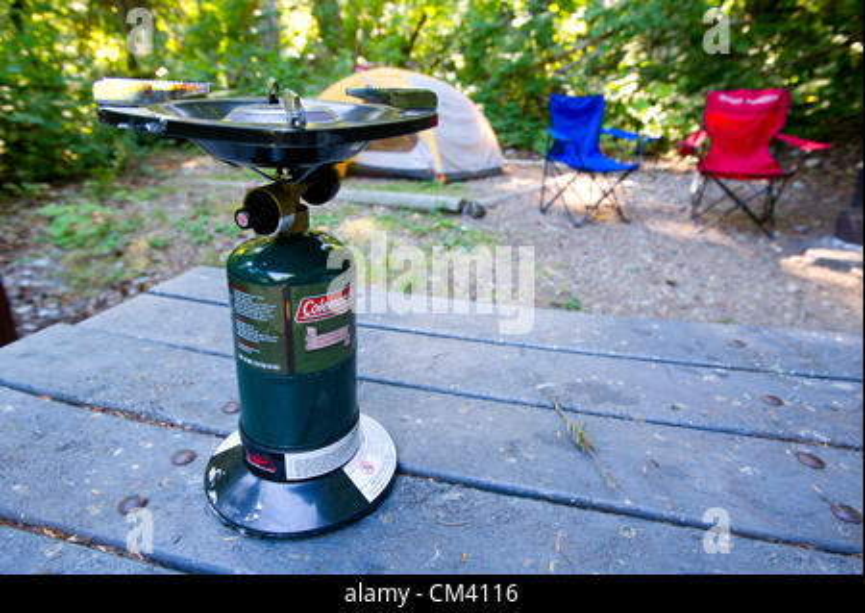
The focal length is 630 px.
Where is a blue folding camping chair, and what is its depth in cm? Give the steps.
Position in the image: (585, 152)
Edge pixels: (573, 97), (594, 212)
Apparent size = sqrt((594 - 573)**2 + (212 - 97)**2) = 117 px
Actual size ~ 81.3 cm
Depth = focal length * actual size / apparent size = 630 * 81.3 / 117 = 437.8 cm
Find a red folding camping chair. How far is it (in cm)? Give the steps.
Position in the image: (742, 150)
Edge pixels: (731, 212), (752, 91)
Apparent size = sqrt((752 - 731)**2 + (212 - 91)**2) = 123 px
Actual size ~ 80.3 cm
Depth = focal length * actual size / apparent size = 630 * 80.3 / 123 = 411.3 cm
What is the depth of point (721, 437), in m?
1.555
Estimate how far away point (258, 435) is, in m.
1.356
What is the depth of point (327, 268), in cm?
127.6
